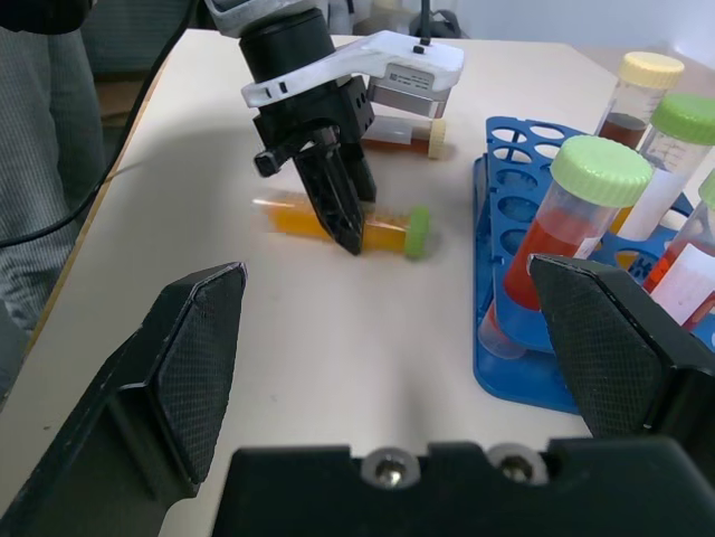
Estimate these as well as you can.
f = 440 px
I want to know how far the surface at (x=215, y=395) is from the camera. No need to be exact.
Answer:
0.08 metres.
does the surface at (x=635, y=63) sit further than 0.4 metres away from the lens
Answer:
No.
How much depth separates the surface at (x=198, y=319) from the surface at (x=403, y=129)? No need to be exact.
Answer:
0.29 metres.
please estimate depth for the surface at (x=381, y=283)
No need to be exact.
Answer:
0.27 metres.
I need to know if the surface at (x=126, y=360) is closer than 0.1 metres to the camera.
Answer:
Yes.
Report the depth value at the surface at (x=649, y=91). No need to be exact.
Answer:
0.26 metres.
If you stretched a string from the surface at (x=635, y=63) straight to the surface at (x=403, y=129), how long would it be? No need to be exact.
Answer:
0.17 metres.
